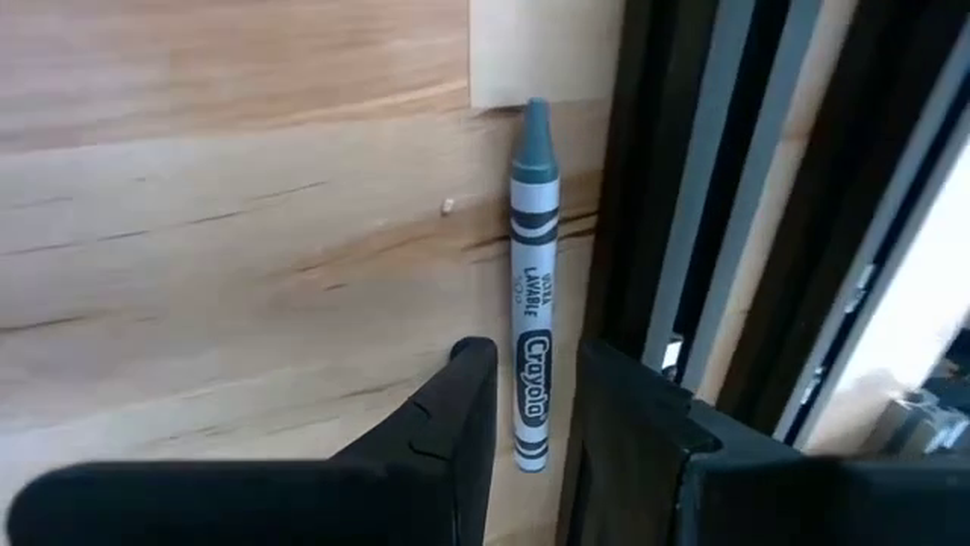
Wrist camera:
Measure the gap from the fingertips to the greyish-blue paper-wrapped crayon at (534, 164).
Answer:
48 millimeters
